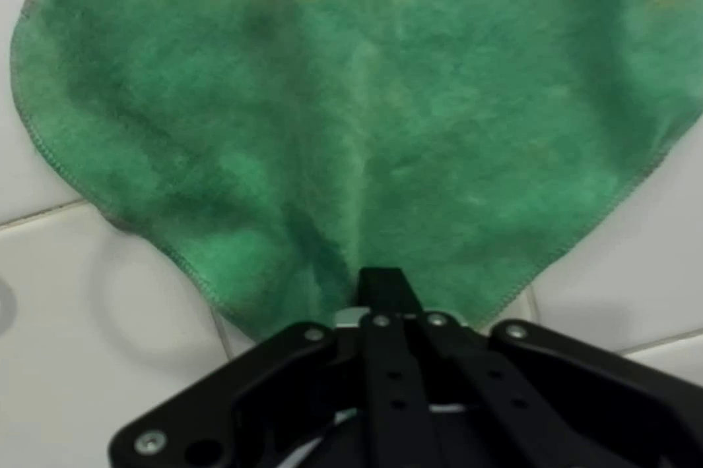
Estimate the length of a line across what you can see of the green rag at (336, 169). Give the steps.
Real size ≈ 20.4 cm
Edge pixels: (55, 169), (653, 169)
Apparent size = 653 - 55 = 598 px
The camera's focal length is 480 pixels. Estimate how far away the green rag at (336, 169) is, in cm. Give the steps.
Distance from the camera = focal length * real size / apparent size = 480 * 20.4 / 598 = 16.4 cm
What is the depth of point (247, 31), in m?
0.161
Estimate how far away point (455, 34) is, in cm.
15.7
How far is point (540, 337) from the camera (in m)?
0.116
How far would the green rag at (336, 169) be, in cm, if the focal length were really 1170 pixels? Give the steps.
Distance from the camera = focal length * real size / apparent size = 1170 * 20.4 / 598 = 39.9 cm
